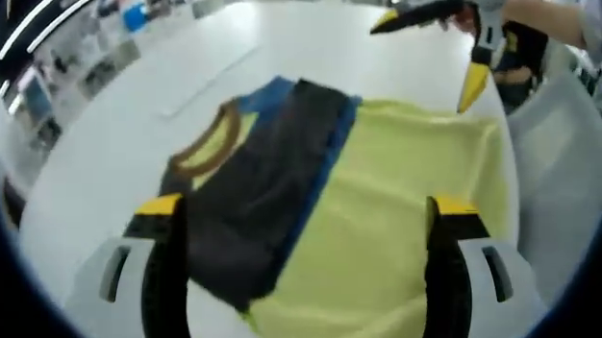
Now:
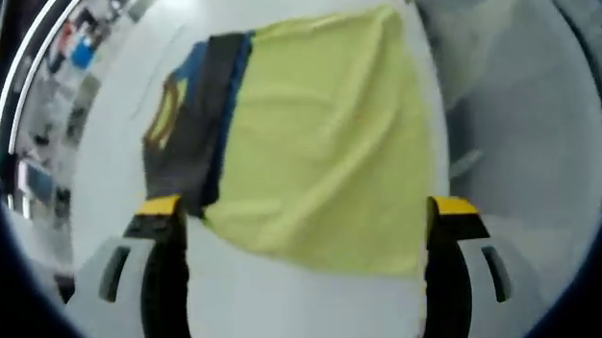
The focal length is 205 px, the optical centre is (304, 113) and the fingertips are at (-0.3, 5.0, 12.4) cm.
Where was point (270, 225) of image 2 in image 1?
out of view
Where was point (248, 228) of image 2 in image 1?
[308, 337]
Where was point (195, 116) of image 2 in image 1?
[261, 173]
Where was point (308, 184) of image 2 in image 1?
[394, 304]
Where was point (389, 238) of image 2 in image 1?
out of view
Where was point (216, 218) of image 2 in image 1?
[265, 317]
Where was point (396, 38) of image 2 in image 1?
[498, 157]
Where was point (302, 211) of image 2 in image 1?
[383, 330]
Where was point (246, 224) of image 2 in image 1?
[307, 332]
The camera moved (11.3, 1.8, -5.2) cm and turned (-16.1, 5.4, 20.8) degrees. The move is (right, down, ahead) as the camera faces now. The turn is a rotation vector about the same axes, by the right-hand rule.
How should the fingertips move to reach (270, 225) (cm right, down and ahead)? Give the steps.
Same point in image 1: out of view, so can't triangulate
Depth by eye ~ 18.7 cm
Right of the camera ~ -3.4 cm
Down from the camera ~ 11.5 cm
From the fingertips = (right, down, depth) - fingertips = (-3.4, 11.5, 18.7) - (-0.3, 5.0, 12.4) = (-3.1, 6.5, 6.3) cm
If I closed now, would that point be between the fingertips? no
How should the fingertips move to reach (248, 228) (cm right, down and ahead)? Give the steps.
Same point in image 1: (308, 337)
Lens distortion: too large to triangulate
Depth by eye ~ 19.0 cm
Right of the camera ~ -6.0 cm
Down from the camera ~ 12.3 cm
From the fingertips = (right, down, depth) - fingertips = (-6.0, 12.3, 19.0) - (-0.3, 5.0, 12.4) = (-5.7, 7.3, 6.6) cm
If I closed now, would that point be between the fingertips? no
